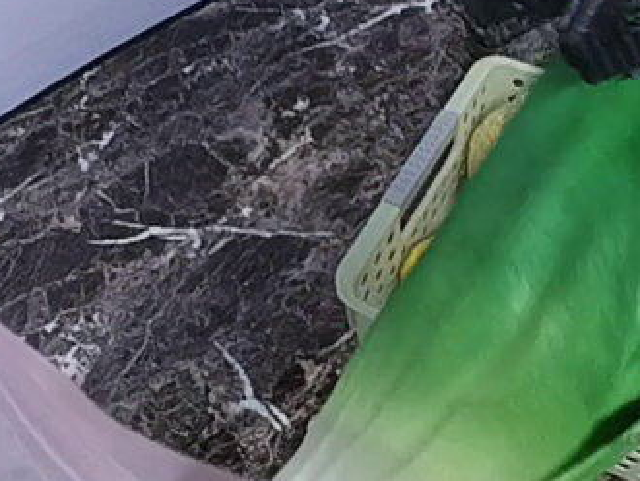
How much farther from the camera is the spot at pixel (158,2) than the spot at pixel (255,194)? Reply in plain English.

The spot at pixel (158,2) is 129 mm farther back.

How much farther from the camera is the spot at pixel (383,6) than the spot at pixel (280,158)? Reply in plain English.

The spot at pixel (383,6) is 96 mm farther back.

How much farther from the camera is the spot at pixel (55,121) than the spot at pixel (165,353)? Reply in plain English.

The spot at pixel (55,121) is 120 mm farther back.

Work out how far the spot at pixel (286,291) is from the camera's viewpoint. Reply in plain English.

It's 422 mm away.

